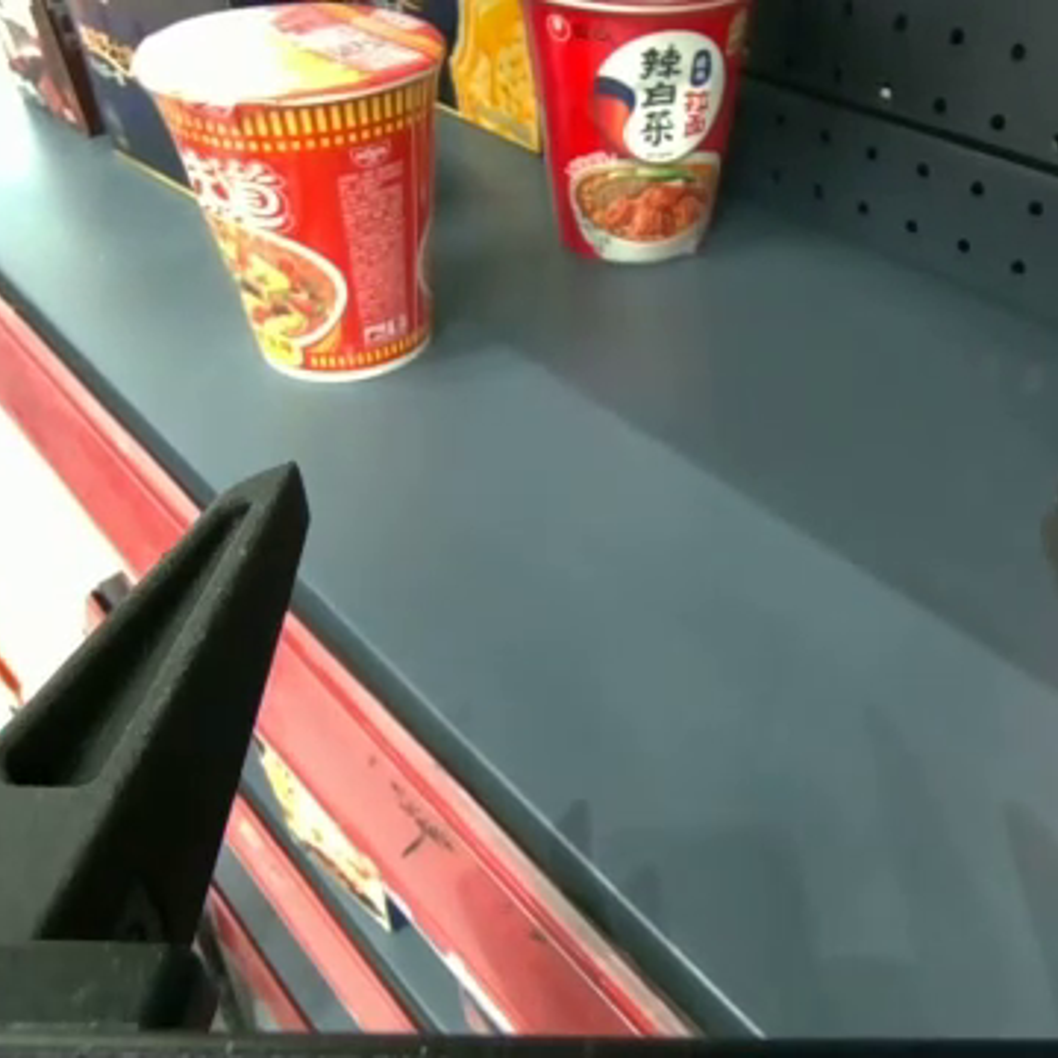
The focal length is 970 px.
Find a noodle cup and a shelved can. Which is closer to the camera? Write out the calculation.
Noodle cup: at (295, 86), depth: about 29.6 cm
Shelved can: at (633, 57), depth: about 37.0 cm
Depths: 29.6 < 37.0
Answer: noodle cup
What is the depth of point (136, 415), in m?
0.36
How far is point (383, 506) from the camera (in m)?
0.32
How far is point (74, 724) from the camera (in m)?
0.08
